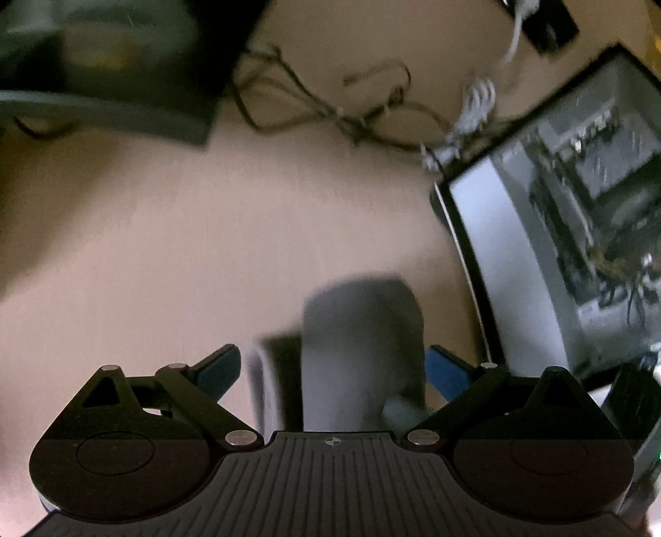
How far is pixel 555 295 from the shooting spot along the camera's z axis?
0.992 feet

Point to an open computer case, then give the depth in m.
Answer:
(578, 231), 0.280 m

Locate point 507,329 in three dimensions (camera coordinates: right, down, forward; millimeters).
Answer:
(224, 73, 346)

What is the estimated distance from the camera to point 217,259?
242 mm

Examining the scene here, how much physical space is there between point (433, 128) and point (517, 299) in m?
0.282

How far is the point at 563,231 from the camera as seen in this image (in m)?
0.304

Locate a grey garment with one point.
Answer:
(359, 351)

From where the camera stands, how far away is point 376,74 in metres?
0.344

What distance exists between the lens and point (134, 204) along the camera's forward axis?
0.216 meters

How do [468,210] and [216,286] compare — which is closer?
[216,286]

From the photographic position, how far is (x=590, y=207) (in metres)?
0.265

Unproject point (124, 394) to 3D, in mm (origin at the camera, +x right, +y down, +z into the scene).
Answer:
(-59, 35, 69)

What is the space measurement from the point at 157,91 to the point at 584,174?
0.424 metres

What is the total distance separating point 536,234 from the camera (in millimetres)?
334

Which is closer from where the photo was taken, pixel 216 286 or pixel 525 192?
pixel 216 286

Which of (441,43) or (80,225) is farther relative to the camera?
(441,43)

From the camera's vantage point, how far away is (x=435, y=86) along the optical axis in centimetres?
36.3

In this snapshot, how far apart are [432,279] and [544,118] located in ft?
0.919

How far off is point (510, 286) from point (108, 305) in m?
0.426
